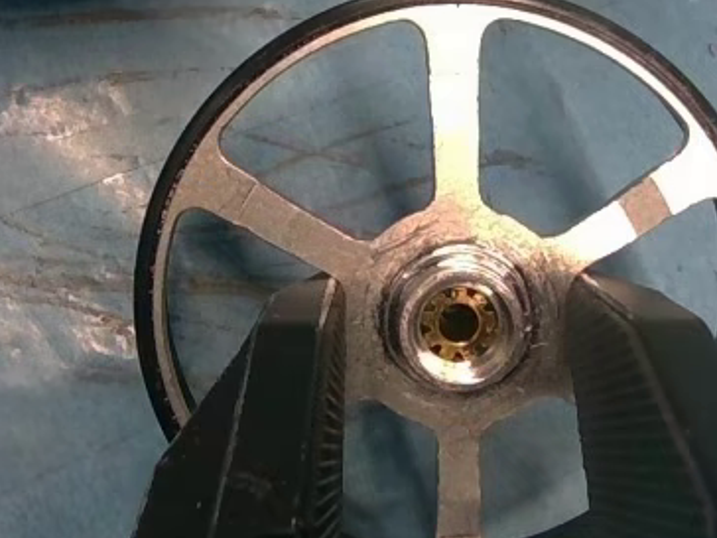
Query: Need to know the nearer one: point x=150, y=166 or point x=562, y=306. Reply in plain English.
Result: Between point x=150, y=166 and point x=562, y=306, the one closer to the camera is point x=562, y=306.
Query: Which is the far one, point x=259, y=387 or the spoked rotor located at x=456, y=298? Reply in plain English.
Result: Between point x=259, y=387 and the spoked rotor located at x=456, y=298, the one lying at greater depth is the spoked rotor located at x=456, y=298.
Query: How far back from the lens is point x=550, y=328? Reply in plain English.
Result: The camera depth at point x=550, y=328 is 0.097 meters.
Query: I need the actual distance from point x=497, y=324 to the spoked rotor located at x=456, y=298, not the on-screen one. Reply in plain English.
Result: The direct distance between point x=497, y=324 and the spoked rotor located at x=456, y=298 works out to 0.006 meters.
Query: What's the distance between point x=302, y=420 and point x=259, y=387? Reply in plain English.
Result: Point x=302, y=420 and point x=259, y=387 sit about 0.006 meters from each other.
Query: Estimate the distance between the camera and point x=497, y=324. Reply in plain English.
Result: The distance between the camera and point x=497, y=324 comes out to 0.096 meters.
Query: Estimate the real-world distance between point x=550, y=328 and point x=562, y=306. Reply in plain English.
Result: Going straight from point x=550, y=328 to point x=562, y=306 covers 0.003 meters.
